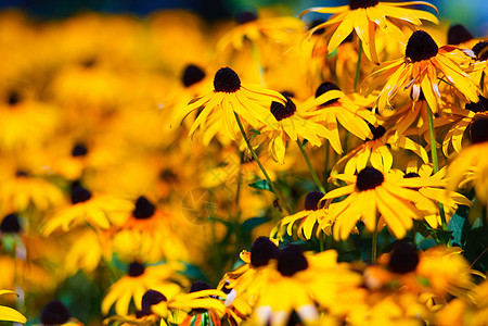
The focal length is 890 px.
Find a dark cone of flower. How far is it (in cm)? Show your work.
Pixel: (421, 47)
Opposite edges: (405, 51), (435, 42)
Span in the image = sqrt((435 - 405)**2 + (51 - 42)**2) = 31 px
Physical span ~ 1.8 cm
Distance = focal length * physical span / span in the image = 890 * 1.8 / 31 = 51.7 cm
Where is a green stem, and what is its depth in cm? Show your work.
Pixel: (435, 161)
Opposite edges: (427, 103), (444, 229)
Span in the image = sqrt((444 - 427)**2 + (229 - 103)**2) = 127 px
Physical span ~ 7.2 cm
Distance = focal length * physical span / span in the image = 890 * 7.2 / 127 = 50.5 cm
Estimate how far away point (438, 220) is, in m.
0.505
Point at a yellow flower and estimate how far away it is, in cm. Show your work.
Pixel: (421, 73)
Opposite edges: (364, 80), (460, 69)
Span in the image = sqrt((460 - 364)**2 + (80 - 69)**2) = 97 px
Physical span ~ 5.6 cm
Distance = focal length * physical span / span in the image = 890 * 5.6 / 97 = 51.4 cm
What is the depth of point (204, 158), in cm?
76.8
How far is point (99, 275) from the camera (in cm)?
75.3
